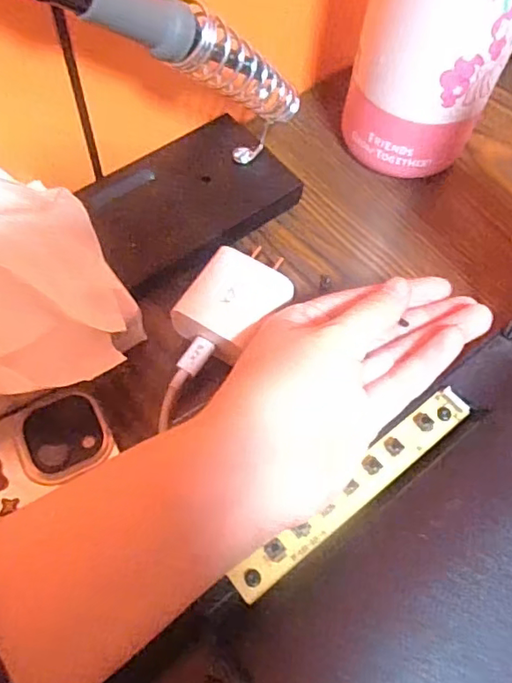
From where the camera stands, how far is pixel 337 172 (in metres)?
0.327

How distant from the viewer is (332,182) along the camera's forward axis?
1.059 ft

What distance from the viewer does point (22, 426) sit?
9.20 inches

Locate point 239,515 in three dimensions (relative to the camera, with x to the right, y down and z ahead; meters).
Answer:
(-0.005, 0.055, 0.179)

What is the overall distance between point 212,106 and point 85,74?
0.086 m

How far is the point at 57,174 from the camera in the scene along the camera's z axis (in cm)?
27.4

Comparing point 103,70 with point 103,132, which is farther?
point 103,132

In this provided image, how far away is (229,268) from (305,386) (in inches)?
3.41

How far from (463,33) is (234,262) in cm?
13.9

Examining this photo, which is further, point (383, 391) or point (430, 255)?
point (430, 255)

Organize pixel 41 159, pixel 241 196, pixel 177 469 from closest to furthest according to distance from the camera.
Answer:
1. pixel 177 469
2. pixel 41 159
3. pixel 241 196

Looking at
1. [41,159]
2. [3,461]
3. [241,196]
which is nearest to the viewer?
[3,461]

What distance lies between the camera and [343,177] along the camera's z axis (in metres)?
0.326

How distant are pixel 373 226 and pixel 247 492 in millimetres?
187

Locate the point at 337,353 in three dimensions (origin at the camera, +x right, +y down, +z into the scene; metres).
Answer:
(0.030, 0.005, 0.208)

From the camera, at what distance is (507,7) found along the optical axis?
0.234 meters

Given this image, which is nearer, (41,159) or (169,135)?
(41,159)

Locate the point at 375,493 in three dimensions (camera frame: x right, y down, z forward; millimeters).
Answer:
(49, 62, 230)

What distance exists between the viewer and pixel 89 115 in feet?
0.861

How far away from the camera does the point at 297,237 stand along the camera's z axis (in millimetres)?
303

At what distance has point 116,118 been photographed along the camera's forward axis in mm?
275

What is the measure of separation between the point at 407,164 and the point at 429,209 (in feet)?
0.100

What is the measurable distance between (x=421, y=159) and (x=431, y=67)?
0.055 meters
